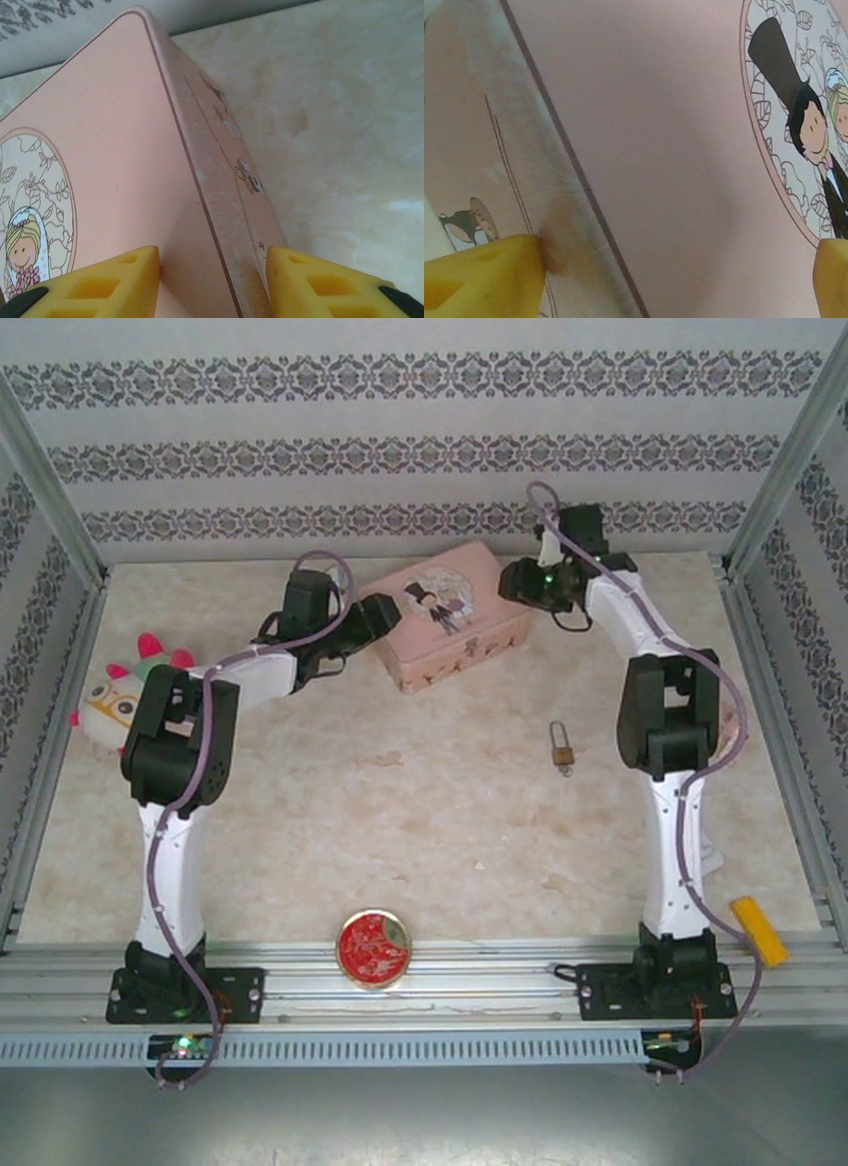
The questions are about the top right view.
How big is the sideways gap from the hand to the close tin at (661, 116), and which way? (in mm) left: 4 mm
Going by the picture from the wrist, should the gripper shift up or shift down to point at the close tin at (661, 116)? up
